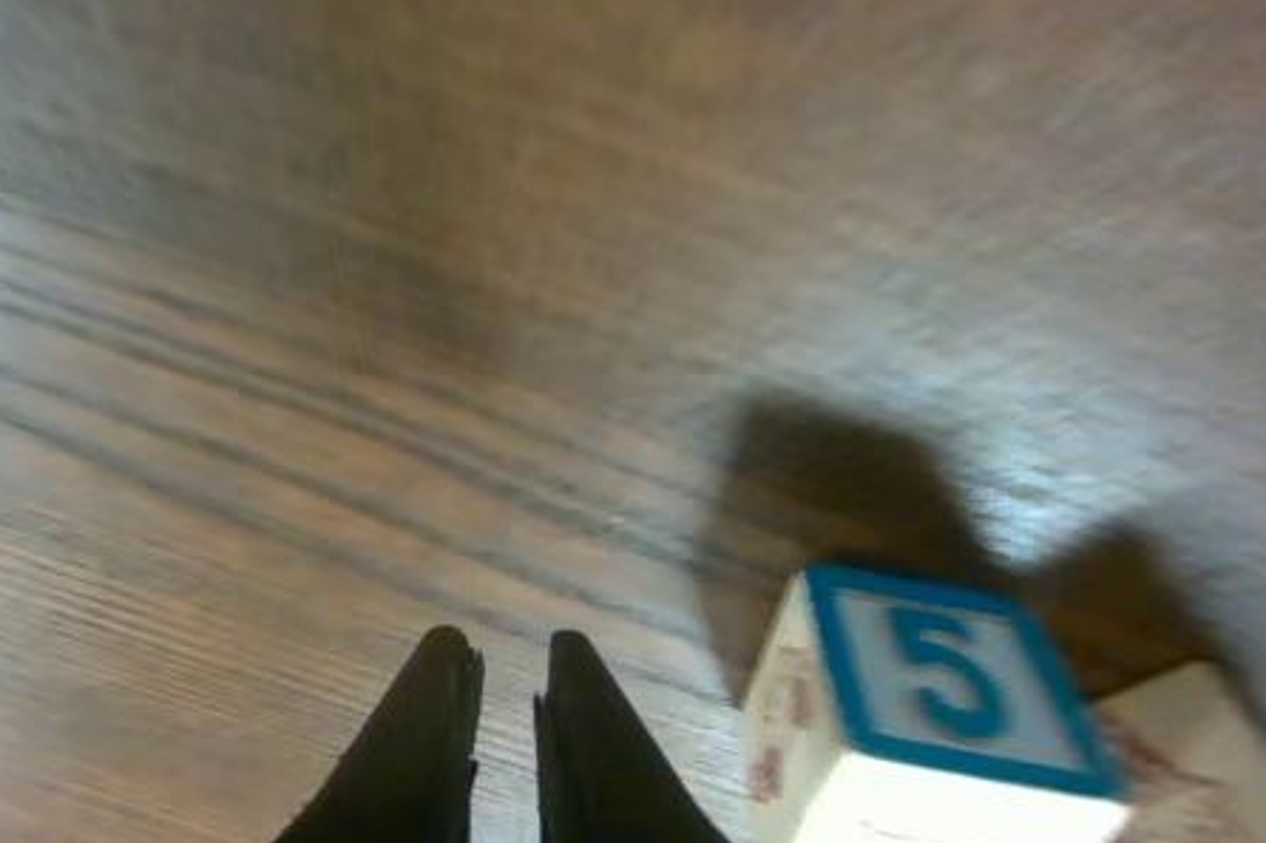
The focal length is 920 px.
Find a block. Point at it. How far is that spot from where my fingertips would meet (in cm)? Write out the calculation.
Where the fingertips would meet: at (501, 676), depth ≈ 9.5 cm
Block: at (923, 742), depth ≈ 9.4 cm
Forward = object depth − fingertip depth = 9.4 − 9.5 = -0.1 cm
Right of the fingertips ≈ 4.3 cm
Down from the fingertips ≈ 0.7 cm
Straight-line distance = √(forward² + right² + down²) = √((-0.1)² + 4.3² + 0.7²) = 4.4 cm
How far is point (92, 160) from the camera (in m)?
0.103
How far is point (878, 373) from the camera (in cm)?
10.5
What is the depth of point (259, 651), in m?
0.135
